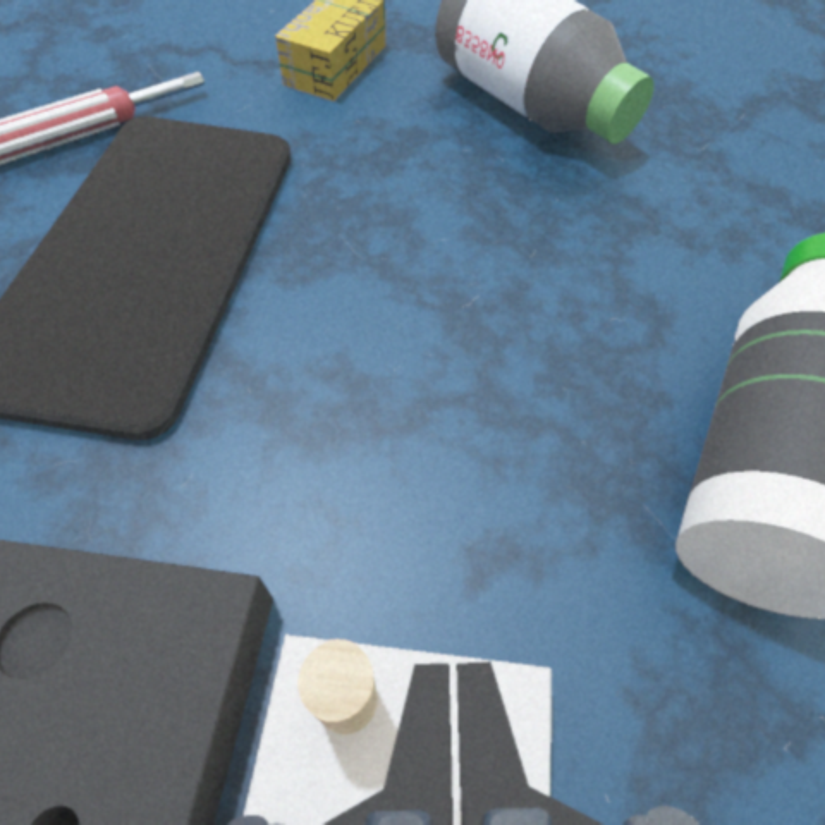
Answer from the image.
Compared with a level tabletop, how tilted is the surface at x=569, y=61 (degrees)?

54°

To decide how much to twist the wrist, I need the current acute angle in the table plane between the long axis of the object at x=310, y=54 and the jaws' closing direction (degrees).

66°

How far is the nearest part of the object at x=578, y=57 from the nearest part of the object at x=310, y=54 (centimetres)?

3.7 cm

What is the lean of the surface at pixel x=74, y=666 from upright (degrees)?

90°

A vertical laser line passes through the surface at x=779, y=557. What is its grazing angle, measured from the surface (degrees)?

0°

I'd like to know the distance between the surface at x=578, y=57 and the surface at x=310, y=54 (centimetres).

12.7 cm

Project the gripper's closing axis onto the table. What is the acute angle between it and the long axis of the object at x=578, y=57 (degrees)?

49°

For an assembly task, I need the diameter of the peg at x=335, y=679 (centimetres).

1.5 cm

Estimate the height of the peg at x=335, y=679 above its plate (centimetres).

3.3 cm

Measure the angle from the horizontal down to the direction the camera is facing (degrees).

58°

